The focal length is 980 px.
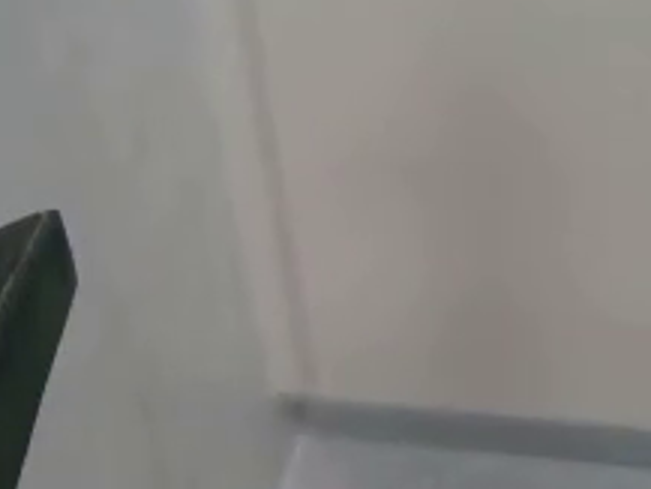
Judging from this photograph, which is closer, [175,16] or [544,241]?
[175,16]

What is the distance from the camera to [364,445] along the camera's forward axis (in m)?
0.995

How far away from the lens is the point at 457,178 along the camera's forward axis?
728 millimetres

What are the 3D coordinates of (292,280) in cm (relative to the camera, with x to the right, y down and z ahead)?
(-2.7, 3.1, 82.5)

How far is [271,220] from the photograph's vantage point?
0.790 meters

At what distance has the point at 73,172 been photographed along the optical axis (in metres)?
0.561

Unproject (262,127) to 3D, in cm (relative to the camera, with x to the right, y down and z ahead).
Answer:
(-4.6, -8.7, 73.8)

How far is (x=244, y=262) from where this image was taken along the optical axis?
2.651 feet

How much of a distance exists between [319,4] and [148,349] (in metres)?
0.260

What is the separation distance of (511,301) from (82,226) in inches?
14.44

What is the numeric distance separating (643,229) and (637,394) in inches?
6.90

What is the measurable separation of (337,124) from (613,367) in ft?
1.025

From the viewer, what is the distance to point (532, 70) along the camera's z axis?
66.1 centimetres

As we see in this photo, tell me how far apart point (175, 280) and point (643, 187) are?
0.341 meters

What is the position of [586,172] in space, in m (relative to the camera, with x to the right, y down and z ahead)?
(0.189, -0.052, 0.701)

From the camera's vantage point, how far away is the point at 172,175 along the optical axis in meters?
0.675

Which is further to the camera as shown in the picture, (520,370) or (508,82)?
(520,370)

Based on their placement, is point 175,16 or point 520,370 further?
point 520,370

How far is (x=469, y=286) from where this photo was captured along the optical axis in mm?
788

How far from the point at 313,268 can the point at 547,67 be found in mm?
262

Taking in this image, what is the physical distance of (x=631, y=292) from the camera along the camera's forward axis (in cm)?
75.8
